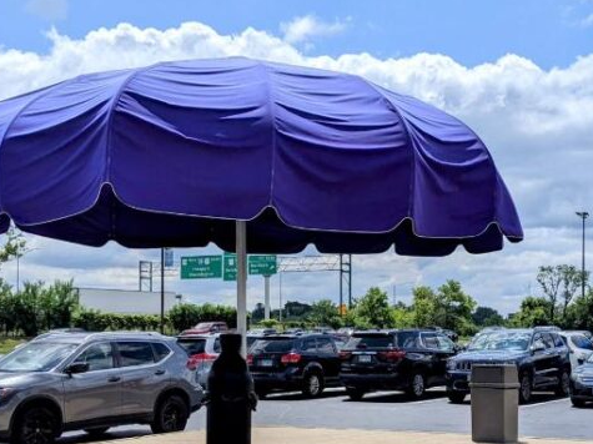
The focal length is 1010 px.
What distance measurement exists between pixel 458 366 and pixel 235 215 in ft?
47.7

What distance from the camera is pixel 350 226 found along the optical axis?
872cm

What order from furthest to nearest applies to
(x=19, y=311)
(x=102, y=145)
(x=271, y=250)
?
(x=19, y=311), (x=271, y=250), (x=102, y=145)

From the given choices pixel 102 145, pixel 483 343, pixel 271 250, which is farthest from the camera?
pixel 483 343

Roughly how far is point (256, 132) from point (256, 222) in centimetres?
421

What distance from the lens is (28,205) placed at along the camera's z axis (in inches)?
349

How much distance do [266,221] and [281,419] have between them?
8262mm

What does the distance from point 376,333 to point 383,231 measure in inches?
611

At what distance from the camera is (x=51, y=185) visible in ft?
28.9

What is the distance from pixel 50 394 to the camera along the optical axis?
47.3 feet

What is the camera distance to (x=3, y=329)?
61726mm

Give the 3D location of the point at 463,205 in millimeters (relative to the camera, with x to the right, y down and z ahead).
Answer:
(1632, -165, 9783)

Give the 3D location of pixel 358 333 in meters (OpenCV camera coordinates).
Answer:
(1.56, 2.79, 25.03)

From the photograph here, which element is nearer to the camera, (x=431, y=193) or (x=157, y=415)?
(x=431, y=193)

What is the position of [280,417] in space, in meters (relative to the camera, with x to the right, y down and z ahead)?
(-0.33, 3.90, 20.04)

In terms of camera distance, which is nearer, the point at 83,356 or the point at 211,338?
the point at 83,356

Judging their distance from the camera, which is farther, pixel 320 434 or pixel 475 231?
pixel 320 434

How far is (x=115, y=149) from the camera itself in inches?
337

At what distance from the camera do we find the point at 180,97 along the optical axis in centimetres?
908

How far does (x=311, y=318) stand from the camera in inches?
2977

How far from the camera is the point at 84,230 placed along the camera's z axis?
13350 mm

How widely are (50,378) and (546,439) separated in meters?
7.20

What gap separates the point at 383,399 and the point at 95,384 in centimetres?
1087
